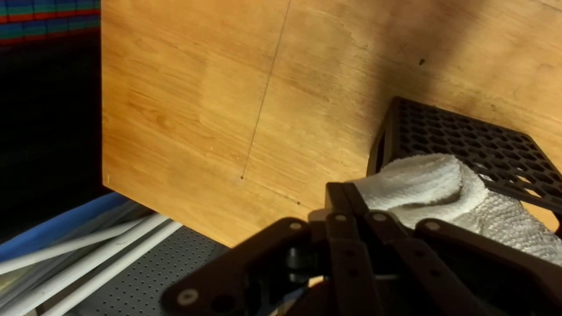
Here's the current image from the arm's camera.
point [239, 25] camera depth = 35.3 cm.
depth of point [125, 94] = 44.9 cm.
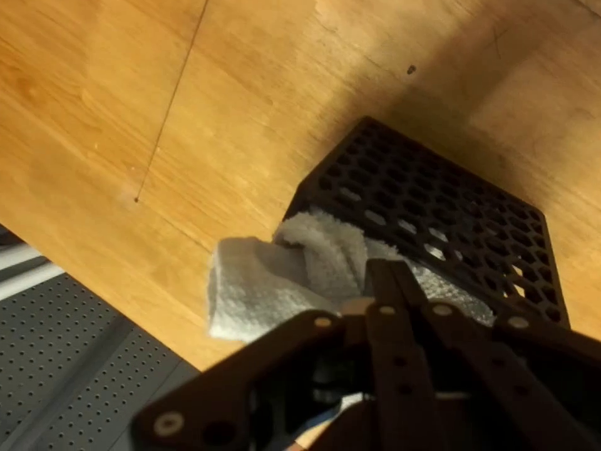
the cloth located at [323, 250] camera depth = 18.4 cm.
depth of point [445, 57] = 28.1 cm.
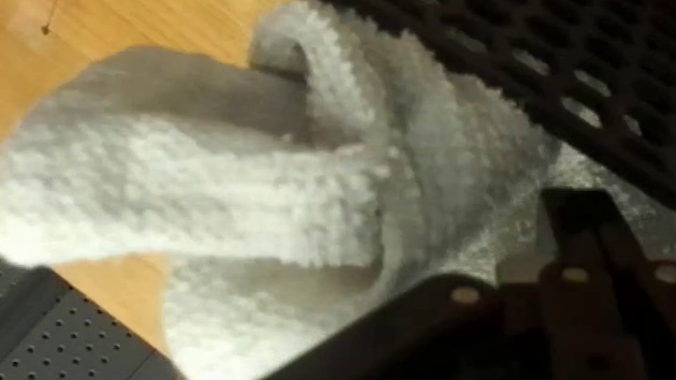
the white cloth located at [302, 192] camera depth = 13.7 cm.
depth of the black basket located at [632, 44] = 20.5 cm.
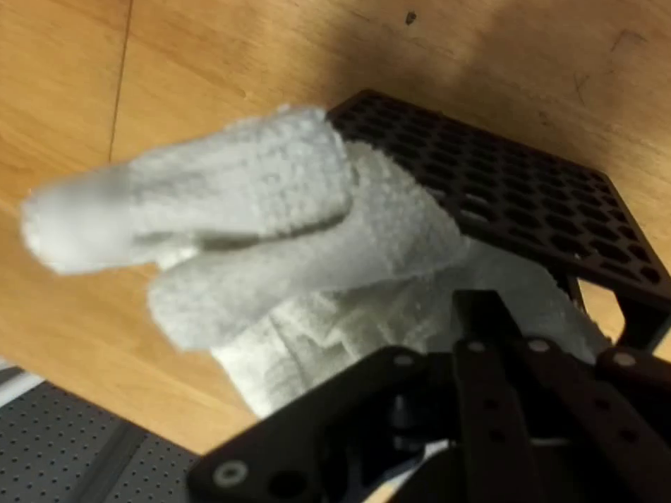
point [94, 274] camera depth = 39.1 cm.
depth of point [53, 390] = 108.0 cm.
